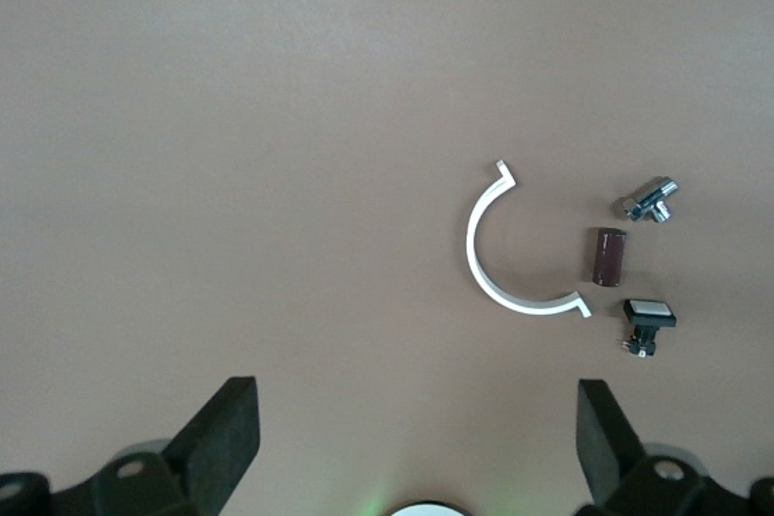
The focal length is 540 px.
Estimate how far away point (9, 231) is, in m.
0.645
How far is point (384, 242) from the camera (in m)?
0.626
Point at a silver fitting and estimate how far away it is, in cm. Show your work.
Position in the image: (647, 202)
Edge pixels: (631, 218), (677, 189)
Apparent span = √((677 − 631)² + (218 − 189)²) = 54 px
Real span ≈ 6.1 cm
Distance from the camera = focal length × real span ÷ apparent span = 540 × 6.1 ÷ 54 = 61.0 cm
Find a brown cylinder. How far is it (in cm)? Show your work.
Position in the image: (609, 239)
Edge pixels: (605, 286), (613, 228)
Apparent span = √((613 − 605)² + (286 − 228)²) = 59 px
Real span ≈ 6.5 cm
Distance from the camera = focal length × real span ÷ apparent span = 540 × 6.5 ÷ 59 = 59.5 cm
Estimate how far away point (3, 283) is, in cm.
65.8
